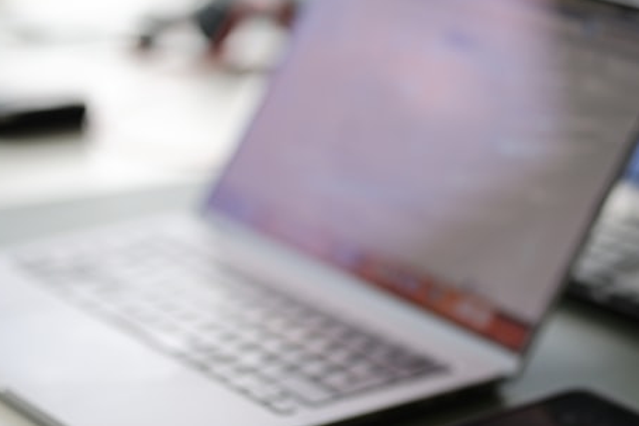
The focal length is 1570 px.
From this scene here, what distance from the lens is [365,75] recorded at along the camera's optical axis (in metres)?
1.08

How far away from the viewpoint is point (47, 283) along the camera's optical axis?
3.43 ft

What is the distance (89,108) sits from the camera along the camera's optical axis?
5.01ft

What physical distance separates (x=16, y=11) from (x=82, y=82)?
0.35 metres

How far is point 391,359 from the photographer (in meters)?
0.91

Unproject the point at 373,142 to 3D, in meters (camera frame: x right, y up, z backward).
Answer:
(0.04, 0.05, -1.06)

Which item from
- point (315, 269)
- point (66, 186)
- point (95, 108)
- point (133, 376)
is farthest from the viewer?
point (95, 108)

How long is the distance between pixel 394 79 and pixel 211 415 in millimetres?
319

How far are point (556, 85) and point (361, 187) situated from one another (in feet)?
0.52

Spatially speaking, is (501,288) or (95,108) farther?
(95,108)

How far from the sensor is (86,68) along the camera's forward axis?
1.67m

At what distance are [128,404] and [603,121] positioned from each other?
0.32m

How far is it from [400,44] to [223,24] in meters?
0.63

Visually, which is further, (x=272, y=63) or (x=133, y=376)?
(x=272, y=63)

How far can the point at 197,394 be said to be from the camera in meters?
0.86

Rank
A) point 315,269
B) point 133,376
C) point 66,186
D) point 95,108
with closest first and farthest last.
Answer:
point 133,376 < point 315,269 < point 66,186 < point 95,108

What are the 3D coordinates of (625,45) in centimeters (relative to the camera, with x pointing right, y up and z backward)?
(18, 10, -93)

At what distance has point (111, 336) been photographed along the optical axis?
3.12 feet

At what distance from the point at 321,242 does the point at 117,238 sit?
6.5 inches

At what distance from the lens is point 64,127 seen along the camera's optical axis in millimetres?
1467

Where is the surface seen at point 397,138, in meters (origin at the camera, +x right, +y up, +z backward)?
(0.05, 0.05, -1.04)

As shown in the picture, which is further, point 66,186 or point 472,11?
point 66,186

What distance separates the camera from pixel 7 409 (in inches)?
34.6
